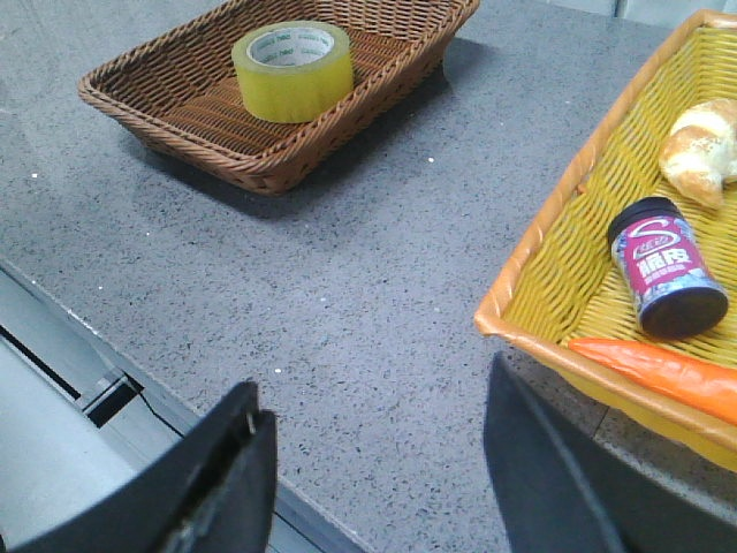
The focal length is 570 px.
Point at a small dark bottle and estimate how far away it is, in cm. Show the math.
Pixel: (682, 302)
Edge pixels: (628, 206), (695, 333)
Apparent span = sqrt((695 - 628)**2 + (333 - 206)**2) = 144 px
Real span ~ 8.7 cm
Distance from the camera = focal length * real span / apparent span = 570 * 8.7 / 144 = 34.4 cm
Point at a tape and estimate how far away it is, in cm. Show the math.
Pixel: (313, 72)
Edge pixels: (238, 78), (350, 64)
Apparent span = sqrt((350 - 238)**2 + (78 - 64)**2) = 113 px
Real span ~ 10.4 cm
Distance from the camera = focal length * real span / apparent span = 570 * 10.4 / 113 = 52.5 cm
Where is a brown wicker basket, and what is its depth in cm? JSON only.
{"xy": [169, 89], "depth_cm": 57.1}
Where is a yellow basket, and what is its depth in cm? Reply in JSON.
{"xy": [559, 290], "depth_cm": 34.7}
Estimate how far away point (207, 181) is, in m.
0.505
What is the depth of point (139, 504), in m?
0.072
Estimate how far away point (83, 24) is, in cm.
76.6
